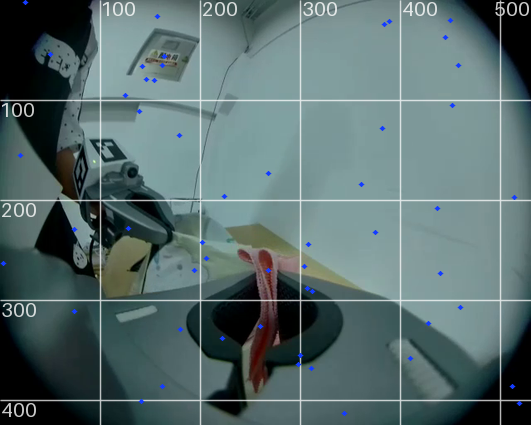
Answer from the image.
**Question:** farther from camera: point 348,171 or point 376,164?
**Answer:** point 348,171

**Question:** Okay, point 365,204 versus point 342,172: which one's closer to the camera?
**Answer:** point 365,204

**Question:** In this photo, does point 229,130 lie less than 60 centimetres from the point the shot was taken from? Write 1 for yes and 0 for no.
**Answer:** 0

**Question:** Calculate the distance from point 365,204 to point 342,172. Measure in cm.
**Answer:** 12.3

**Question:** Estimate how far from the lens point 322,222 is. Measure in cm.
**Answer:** 40.9

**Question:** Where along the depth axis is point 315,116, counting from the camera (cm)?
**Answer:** 39.7

